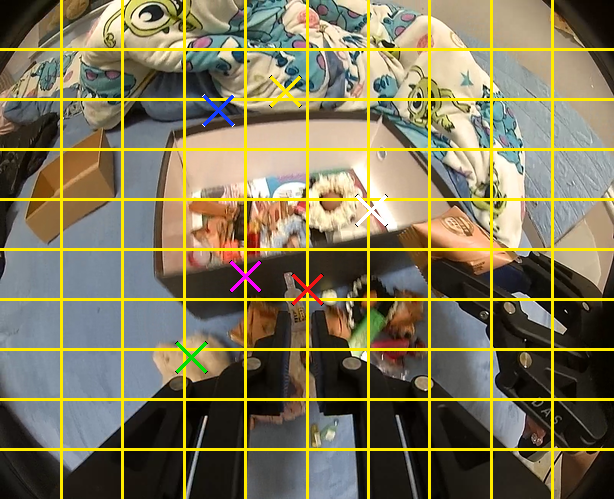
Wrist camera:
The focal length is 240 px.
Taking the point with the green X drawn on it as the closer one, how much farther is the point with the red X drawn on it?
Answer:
65 millimeters
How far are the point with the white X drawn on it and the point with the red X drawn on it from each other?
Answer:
175 millimeters
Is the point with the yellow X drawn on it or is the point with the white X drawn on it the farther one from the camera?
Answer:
the point with the yellow X drawn on it
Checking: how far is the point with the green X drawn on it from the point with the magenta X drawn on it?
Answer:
91 millimeters
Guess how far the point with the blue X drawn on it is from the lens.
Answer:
431 millimeters
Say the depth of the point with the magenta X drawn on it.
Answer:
175 millimeters
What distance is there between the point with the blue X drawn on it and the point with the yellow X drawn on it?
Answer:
157 millimeters
